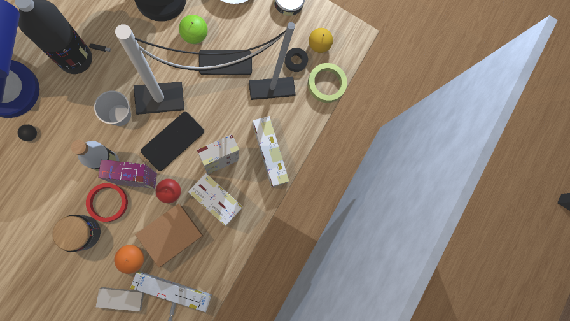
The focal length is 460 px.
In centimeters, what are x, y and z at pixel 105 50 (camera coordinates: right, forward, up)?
(-47.1, 122.1, 28.9)

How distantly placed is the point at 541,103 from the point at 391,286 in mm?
1628

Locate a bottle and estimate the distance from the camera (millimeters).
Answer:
(92, 153), 1010 millimeters

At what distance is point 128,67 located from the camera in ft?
4.030

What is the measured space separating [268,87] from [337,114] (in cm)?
82.0

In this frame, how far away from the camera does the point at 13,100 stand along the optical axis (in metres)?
1.148

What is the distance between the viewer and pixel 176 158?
3.968ft

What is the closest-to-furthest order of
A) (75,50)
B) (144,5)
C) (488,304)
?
(75,50)
(144,5)
(488,304)

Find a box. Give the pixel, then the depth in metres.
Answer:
(171, 291), 1.120 metres

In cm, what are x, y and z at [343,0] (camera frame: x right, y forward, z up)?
(26.4, 210.3, 72.5)

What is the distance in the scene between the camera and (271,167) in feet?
3.934

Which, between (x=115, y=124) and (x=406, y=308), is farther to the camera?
(x=115, y=124)

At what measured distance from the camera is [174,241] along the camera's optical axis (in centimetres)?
113.6

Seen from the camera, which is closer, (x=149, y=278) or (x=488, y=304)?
(x=149, y=278)

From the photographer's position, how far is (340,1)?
2100mm

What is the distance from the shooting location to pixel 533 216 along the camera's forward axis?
2063 millimetres

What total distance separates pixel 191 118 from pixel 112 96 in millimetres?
202

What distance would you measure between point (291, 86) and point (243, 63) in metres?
0.142

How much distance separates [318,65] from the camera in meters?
1.266
